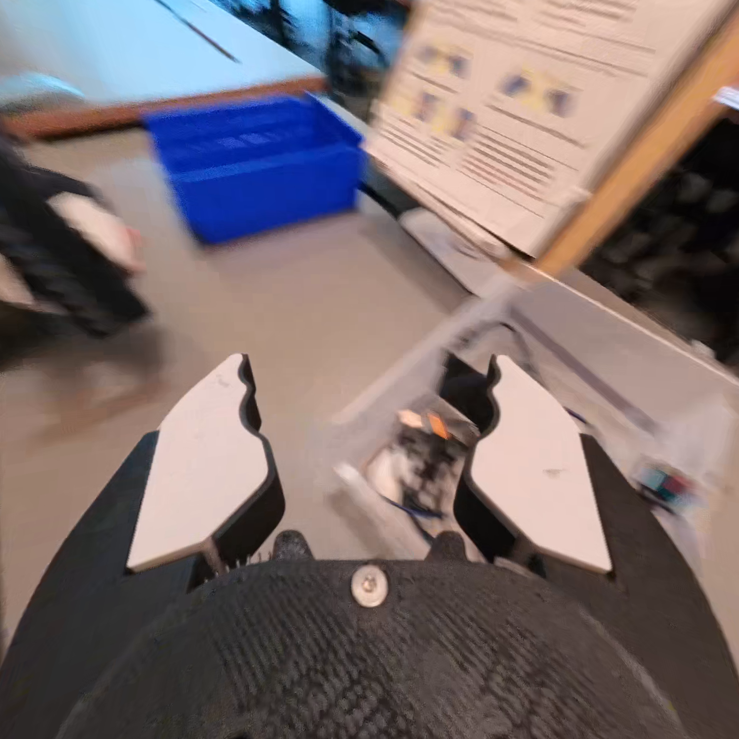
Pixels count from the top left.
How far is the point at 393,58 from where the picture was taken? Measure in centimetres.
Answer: 339.1
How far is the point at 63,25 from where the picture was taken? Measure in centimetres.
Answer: 88.7
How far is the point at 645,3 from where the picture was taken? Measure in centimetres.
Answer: 25.0
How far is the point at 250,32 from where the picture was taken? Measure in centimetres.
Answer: 96.0
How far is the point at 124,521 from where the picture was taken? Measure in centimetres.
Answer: 6.3
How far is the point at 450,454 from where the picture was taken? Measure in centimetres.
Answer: 30.7
